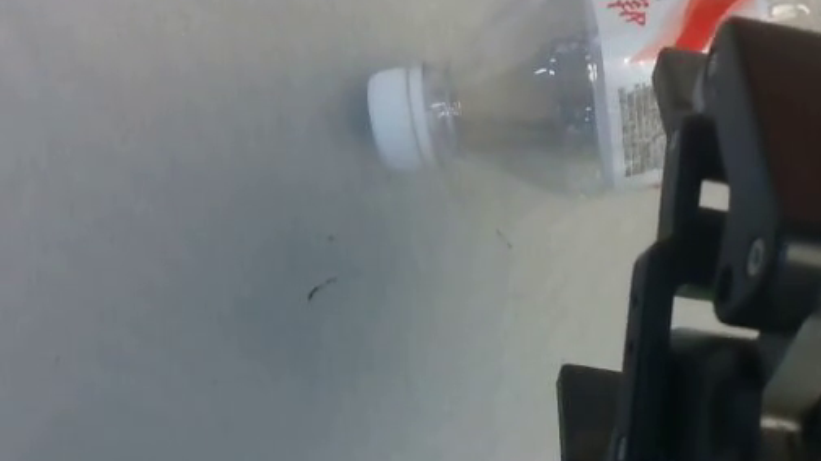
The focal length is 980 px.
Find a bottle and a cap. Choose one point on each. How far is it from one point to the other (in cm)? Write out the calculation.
Bottle: pixel (547, 98), depth ≈ 31.7 cm
Cap: pixel (402, 137), depth ≈ 31.6 cm
Offset in the image plane ≈ 4.8 cm
Depth offset = 31.7 − 31.6 = 0.1 cm
Total distance = √(offset in the image plane² + depth offset²) = √(4.8² + 0.1²) = 4.8 cm
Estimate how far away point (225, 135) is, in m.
0.362
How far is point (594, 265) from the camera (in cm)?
40.7
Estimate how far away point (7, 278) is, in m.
0.397
